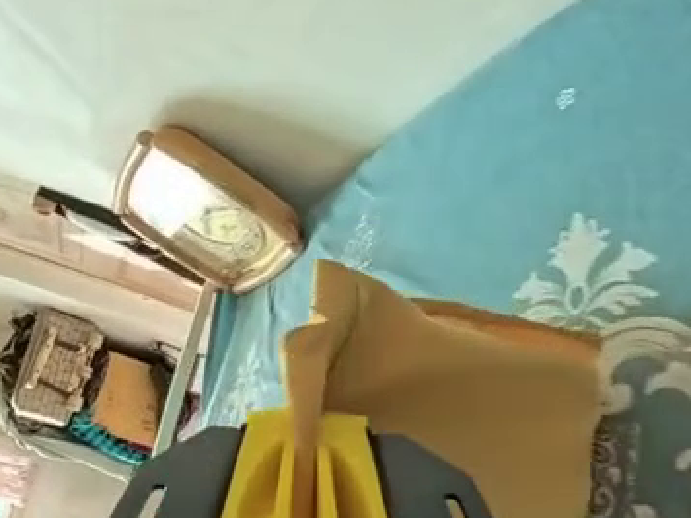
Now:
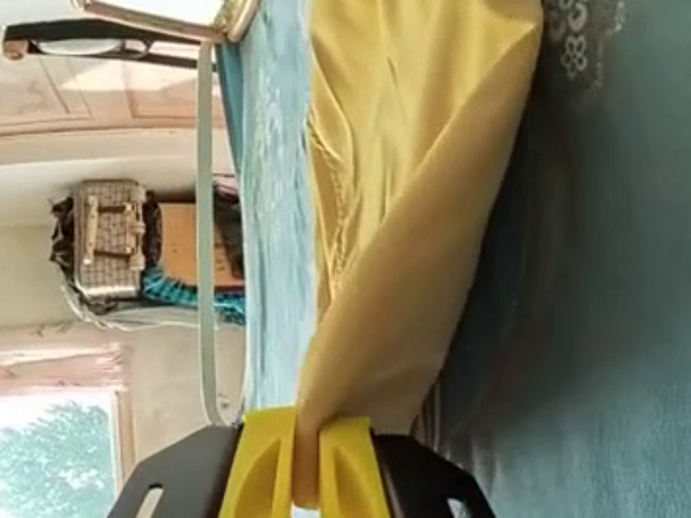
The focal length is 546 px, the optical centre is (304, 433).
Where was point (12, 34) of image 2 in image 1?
[46, 193]
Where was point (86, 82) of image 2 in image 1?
[89, 242]
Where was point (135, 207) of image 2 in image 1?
[88, 351]
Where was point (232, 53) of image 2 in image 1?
[231, 301]
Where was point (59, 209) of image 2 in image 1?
[18, 323]
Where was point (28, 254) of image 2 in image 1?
out of view
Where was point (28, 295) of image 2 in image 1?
out of view
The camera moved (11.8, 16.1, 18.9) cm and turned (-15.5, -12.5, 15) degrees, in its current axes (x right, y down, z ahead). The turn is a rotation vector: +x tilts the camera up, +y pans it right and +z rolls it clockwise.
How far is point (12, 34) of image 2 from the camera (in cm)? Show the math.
In image 1: (46, 193)
Lens distortion: too large to triangulate
Depth by eye ≈ 96.8 cm
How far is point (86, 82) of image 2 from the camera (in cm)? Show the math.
In image 1: (89, 242)
Lens distortion: too large to triangulate
Depth by eye ≈ 141.7 cm
